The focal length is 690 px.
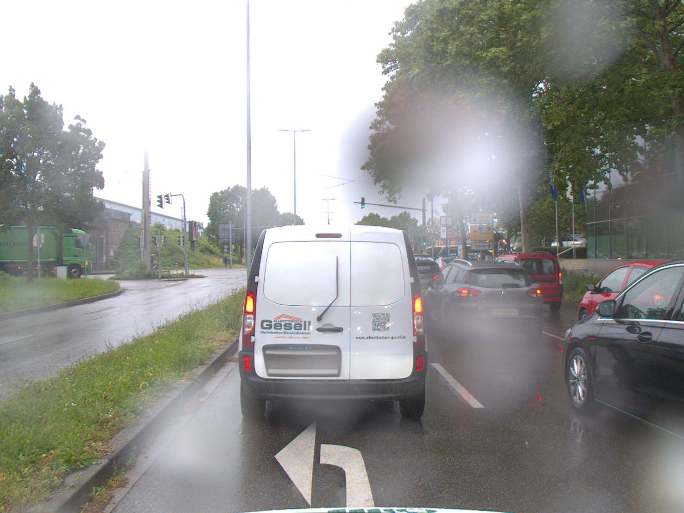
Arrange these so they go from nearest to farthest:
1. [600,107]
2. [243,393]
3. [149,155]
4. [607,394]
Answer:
[243,393] < [607,394] < [600,107] < [149,155]

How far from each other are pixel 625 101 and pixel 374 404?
1478 centimetres

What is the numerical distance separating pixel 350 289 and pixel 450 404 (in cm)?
127

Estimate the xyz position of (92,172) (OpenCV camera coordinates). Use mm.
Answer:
(-11858, -3795, 32887)

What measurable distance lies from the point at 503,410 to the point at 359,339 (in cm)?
666

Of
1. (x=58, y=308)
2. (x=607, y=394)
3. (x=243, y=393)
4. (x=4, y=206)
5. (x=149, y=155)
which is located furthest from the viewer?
(x=149, y=155)

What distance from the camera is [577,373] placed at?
7.12 meters

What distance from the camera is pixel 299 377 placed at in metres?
5.96

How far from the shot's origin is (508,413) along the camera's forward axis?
11797 mm

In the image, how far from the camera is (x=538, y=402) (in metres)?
11.8

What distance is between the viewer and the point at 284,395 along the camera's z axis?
232 inches

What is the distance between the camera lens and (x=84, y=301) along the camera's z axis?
2681 cm

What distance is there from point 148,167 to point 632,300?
1961 inches

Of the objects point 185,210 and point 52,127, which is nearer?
point 52,127

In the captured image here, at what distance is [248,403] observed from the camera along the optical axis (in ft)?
19.3

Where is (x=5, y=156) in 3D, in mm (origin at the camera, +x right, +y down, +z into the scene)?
(-15039, -4258, 30932)

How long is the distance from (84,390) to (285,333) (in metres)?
2.33

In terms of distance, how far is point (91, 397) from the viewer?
6.39m

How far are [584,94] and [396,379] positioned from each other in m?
18.2

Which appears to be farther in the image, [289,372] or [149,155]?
[149,155]

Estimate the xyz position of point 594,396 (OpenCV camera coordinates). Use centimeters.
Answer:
(243, 129, 663)

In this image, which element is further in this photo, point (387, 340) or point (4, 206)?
point (4, 206)

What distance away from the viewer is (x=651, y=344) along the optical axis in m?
5.45
